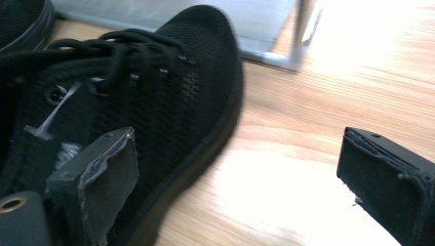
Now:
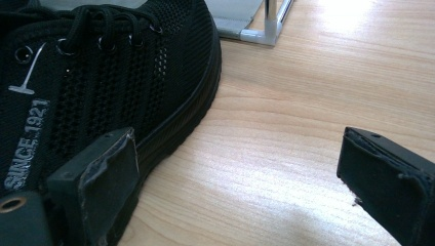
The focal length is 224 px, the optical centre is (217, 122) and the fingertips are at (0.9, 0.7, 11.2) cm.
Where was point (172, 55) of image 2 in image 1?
[201, 86]
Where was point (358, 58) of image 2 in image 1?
[386, 91]
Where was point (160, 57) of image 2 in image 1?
[190, 90]
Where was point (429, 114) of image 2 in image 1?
out of view
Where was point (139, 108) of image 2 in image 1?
[168, 145]
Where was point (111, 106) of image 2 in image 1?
[143, 146]
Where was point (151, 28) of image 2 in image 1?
[180, 58]
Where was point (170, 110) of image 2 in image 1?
[197, 144]
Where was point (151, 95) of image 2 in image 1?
[181, 131]
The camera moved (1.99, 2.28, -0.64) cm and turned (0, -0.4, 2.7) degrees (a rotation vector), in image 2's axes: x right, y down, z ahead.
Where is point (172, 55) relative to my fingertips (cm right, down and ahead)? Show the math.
Match in image 1: (201, 86)
Lens distortion: small
With the camera's turn undone = (201, 86) rotated by (0, 0.4, -2.7) degrees = (201, 87)
Parallax in y = 87 - 55 = 32 px
Pixels from centre = 87 - 122 = -35 px
Depth = (focal length × move down - pixels from centre × move ahead) / parallax = (224 × 2.28 - (-35) × (-0.64)) / 32 = (510.72 - 22.4) / 32 = 488.32 / 32 = 15.3 cm
Right of the camera = (x - centre x) × depth / focal length = (172 - 217) × 15.3 / 224 = -3.1 cm
Down from the camera = (y - centre y) × depth / focal length = (55 - 122) × 15.3 / 224 = -4.6 cm
Offset = (right, down, depth) - fingertips = (-3.1, -4.6, 15.3) - (0.9, 0.7, 11.2) = (-4.0, -5.3, 4.1) cm
If I closed now, would that point be between the fingertips? no
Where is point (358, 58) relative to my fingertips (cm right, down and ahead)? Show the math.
Match in image 1: (386, 91)
Lens distortion: small
With the camera's turn undone = (386, 91) rotated by (0, 0.4, -2.7) degrees = (387, 83)
Parallax in x = 387 - 358 = 29 px
Pixels from centre = 387 - 217 = 170 px
Depth = (focal length × move right - pixels from centre × move ahead) / parallax = (224 × 1.99 - 170 × (-0.64)) / 29 = (445.76 - (-108.8)) / 29 = 554.56 / 29 = 19.1 cm
Right of the camera ≈ 12.2 cm
Down from the camera ≈ -5.5 cm
Offset = (right, down, depth) - fingertips = (12.2, -5.5, 19.1) - (0.9, 0.7, 11.2) = (11.3, -6.2, 7.9) cm
If I closed now, would that point be between the fingertips? no
